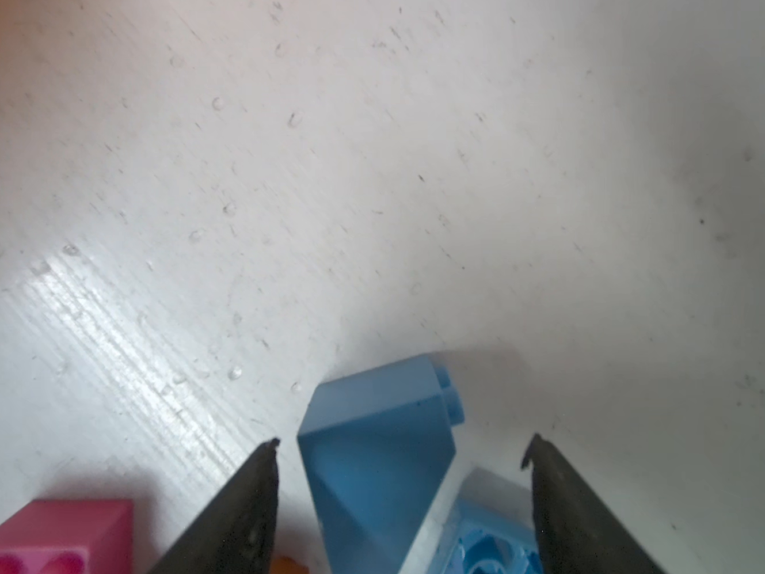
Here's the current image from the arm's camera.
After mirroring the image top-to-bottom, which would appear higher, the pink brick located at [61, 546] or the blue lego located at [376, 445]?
the pink brick
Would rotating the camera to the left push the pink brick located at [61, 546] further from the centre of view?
no
